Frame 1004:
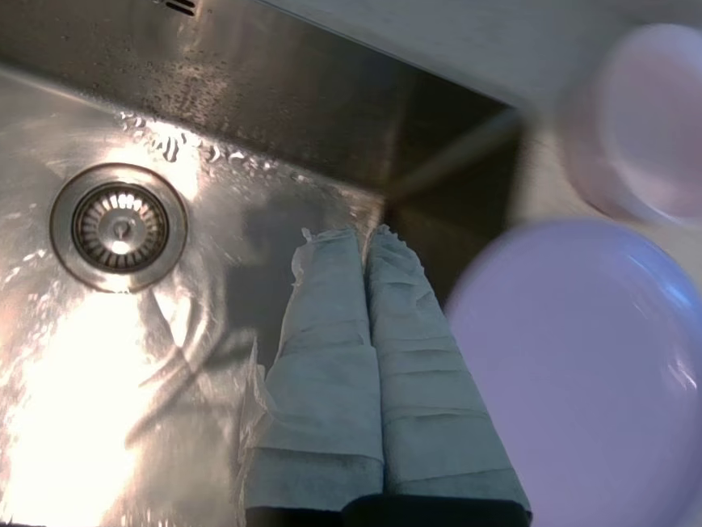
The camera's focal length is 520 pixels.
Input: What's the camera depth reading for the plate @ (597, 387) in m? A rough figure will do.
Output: 0.33 m.
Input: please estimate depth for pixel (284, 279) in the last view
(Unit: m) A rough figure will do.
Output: 0.52 m.
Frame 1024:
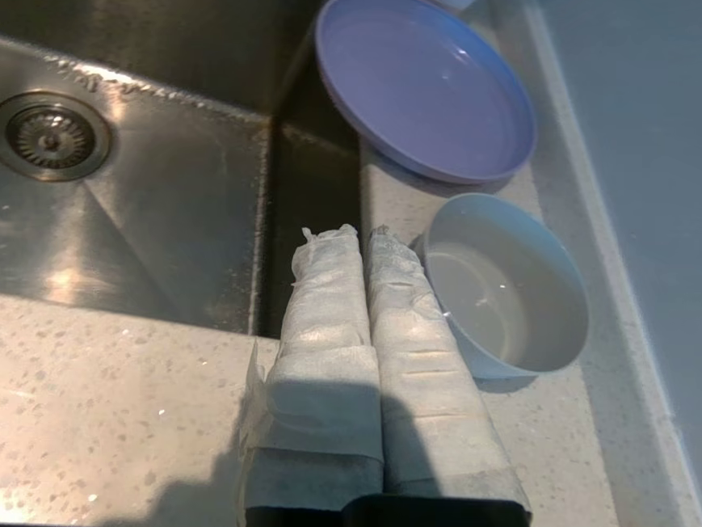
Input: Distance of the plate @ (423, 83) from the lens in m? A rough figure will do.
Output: 0.44 m.
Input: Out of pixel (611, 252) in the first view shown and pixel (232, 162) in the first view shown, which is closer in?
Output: Pixel (611, 252) in the first view shown.
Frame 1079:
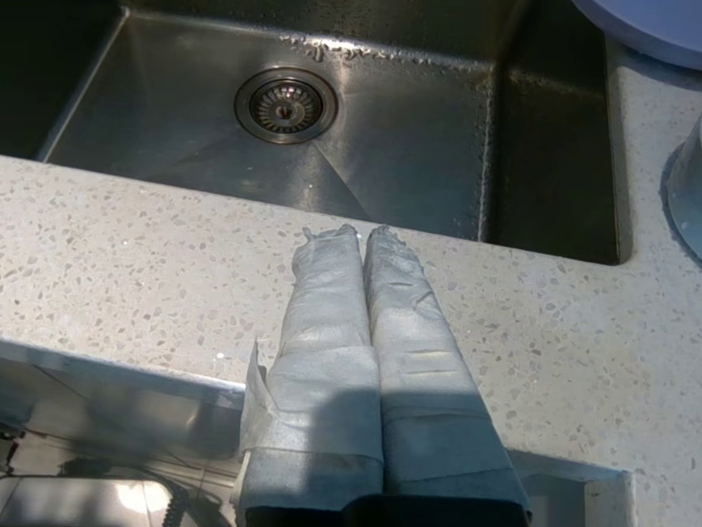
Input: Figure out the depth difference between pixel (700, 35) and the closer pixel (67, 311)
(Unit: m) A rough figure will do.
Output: 0.09 m.
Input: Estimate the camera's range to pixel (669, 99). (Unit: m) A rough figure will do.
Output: 0.34 m.
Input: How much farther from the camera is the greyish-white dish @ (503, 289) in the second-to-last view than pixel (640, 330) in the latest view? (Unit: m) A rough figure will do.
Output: 0.13 m.
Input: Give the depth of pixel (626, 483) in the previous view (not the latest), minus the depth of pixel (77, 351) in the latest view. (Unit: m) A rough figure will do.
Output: 0.11 m.
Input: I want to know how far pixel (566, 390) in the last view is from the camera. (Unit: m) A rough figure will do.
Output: 0.23 m.
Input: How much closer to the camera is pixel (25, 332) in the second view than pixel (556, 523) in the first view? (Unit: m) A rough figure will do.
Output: 0.08 m.
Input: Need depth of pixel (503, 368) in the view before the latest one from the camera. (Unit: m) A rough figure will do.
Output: 0.29 m.
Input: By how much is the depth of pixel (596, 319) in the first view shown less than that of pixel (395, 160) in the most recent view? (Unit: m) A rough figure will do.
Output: 0.24 m.
